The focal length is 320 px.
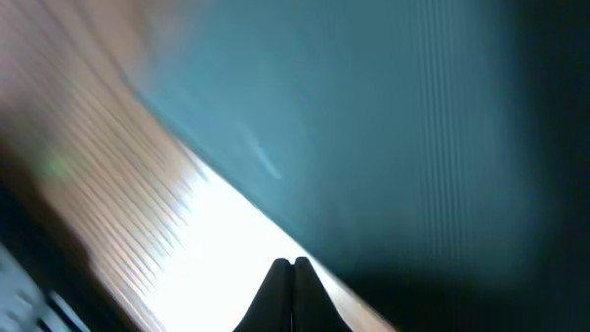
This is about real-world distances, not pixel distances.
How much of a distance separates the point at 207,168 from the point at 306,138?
0.059 m

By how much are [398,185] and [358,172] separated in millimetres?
19

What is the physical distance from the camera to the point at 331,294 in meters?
0.160

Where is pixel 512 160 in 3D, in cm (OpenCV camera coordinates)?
(8.9, -0.2, 13.1)

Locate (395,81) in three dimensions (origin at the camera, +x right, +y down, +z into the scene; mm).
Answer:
(44, -37, 141)

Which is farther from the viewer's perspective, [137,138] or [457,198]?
[137,138]

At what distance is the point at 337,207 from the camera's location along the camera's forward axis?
0.507ft

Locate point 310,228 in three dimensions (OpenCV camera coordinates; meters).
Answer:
(0.008, 0.032, 0.160)

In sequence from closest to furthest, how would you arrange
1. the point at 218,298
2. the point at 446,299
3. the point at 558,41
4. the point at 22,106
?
the point at 558,41
the point at 446,299
the point at 218,298
the point at 22,106

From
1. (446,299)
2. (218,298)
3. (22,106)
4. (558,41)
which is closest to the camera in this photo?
(558,41)

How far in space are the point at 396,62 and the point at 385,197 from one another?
0.198 ft

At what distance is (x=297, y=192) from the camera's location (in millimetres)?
160

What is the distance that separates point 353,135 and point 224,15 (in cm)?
9.0

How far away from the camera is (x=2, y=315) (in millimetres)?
192

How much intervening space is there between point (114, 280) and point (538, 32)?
26.0 centimetres

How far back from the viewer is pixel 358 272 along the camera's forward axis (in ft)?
0.509

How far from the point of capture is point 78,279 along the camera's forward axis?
0.680 feet

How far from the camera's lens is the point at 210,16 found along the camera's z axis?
0.536 feet

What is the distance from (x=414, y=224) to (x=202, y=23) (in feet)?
0.479

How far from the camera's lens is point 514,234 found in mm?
134

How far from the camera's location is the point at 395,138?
14.3cm

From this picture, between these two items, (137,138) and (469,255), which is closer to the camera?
(469,255)
